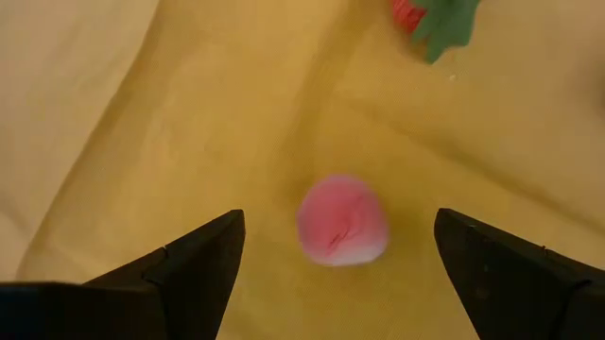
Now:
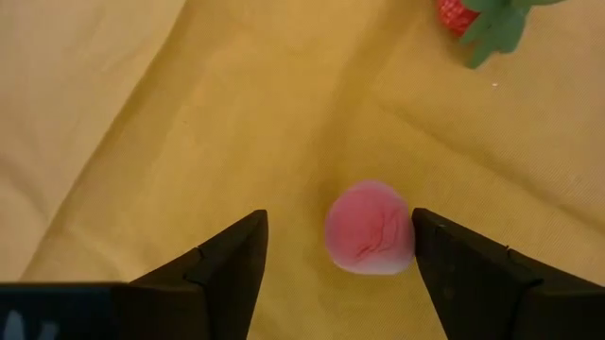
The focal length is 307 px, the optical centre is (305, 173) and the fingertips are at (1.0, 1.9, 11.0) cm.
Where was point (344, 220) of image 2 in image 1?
[316, 214]
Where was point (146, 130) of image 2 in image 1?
[122, 141]
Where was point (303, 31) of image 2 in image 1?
[269, 36]
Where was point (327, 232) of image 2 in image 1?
[299, 227]
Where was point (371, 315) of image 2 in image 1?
[349, 307]
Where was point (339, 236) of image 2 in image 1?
[311, 229]
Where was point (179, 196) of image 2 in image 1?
[158, 203]
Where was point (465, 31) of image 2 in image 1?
[415, 28]
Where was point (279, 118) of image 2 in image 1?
[249, 120]
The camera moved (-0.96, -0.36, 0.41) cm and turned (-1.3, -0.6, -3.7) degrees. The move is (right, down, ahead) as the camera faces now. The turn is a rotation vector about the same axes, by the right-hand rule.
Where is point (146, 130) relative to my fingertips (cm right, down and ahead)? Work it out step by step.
In image 1: (122, 141)
Lens distortion: small
Corrected for the turn = (122, 141) rotated by (1.3, 0.6, 3.7) degrees = (128, 123)
Shift in x = 128 - 146 = -18 px
Pixels from centre = 128 - 305 = -177 px
Depth = (focal length * move right - pixels from centre * move ahead) / shift = (307 * (-0.96) - (-177) * 0.41) / (-18) = (-294.72 - (-72.57)) / (-18) = -222.15 / (-18) = 12.3 cm
Right of the camera = (x - centre x) * depth / focal length = (146 - 305) * 12.3 / 307 = -6.4 cm
Down from the camera = (y - centre y) * depth / focal length = (130 - 173) * 12.3 / 307 = -1.7 cm
Offset = (right, down, depth) - fingertips = (-6.4, -1.7, 12.3) - (1.0, 1.9, 11.0) = (-7.4, -3.6, 1.3) cm
If I closed now, would that point be between the fingertips? no
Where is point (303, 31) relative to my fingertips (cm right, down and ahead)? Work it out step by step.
In image 1: (269, 36)
Lens distortion: small
Corrected for the turn = (269, 36) rotated by (1.3, 0.6, 3.7) degrees = (281, 26)
Shift in x = 281 - 303 = -22 px
Pixels from centre = 281 - 305 = -24 px
Depth = (focal length * move right - pixels from centre * move ahead) / shift = (307 * (-0.96) - (-24) * 0.41) / (-22) = (-294.72 - (-9.84)) / (-22) = -284.88 / (-22) = 12.9 cm
Right of the camera = (x - centre x) * depth / focal length = (303 - 305) * 12.9 / 307 = -0.1 cm
Down from the camera = (y - centre y) * depth / focal length = (31 - 173) * 12.9 / 307 = -6.0 cm
Offset = (right, down, depth) - fingertips = (-0.1, -6.0, 12.9) - (1.0, 1.9, 11.0) = (-1.1, -7.9, 1.9) cm
If I closed now, would that point be between the fingertips? no
